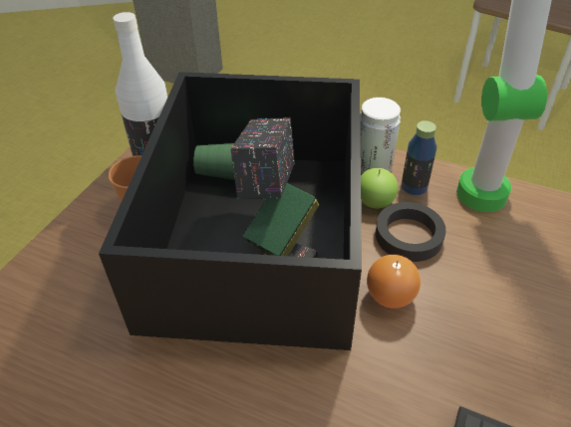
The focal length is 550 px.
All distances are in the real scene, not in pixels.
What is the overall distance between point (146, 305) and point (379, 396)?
1.025ft

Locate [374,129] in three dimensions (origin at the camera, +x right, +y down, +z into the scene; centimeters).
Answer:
(14.6, -13.8, 89.3)

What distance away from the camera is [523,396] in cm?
67.7

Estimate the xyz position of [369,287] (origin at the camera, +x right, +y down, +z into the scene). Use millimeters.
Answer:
(116, 102, 756)

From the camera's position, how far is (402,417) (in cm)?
66.1

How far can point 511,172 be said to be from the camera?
212.9cm

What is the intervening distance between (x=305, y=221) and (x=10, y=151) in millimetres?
1889

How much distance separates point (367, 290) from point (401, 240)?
0.116 m

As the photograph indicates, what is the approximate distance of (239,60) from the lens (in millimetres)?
2770

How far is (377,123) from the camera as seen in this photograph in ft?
2.909

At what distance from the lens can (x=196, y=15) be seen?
2352mm

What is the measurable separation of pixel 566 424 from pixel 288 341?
0.350m

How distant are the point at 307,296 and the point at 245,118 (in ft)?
1.344

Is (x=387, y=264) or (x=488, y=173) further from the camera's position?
(x=488, y=173)

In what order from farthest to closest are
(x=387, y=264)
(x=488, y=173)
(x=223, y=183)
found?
(x=223, y=183)
(x=488, y=173)
(x=387, y=264)

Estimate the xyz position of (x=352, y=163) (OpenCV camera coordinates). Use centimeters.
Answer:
(9.0, -6.7, 73.5)

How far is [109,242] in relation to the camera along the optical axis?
64.0 centimetres

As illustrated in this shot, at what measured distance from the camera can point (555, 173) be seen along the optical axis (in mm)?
2122

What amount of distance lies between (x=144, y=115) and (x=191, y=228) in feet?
0.627

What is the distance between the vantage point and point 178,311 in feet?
2.284

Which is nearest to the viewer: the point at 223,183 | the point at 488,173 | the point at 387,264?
the point at 387,264

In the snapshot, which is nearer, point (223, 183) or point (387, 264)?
point (387, 264)
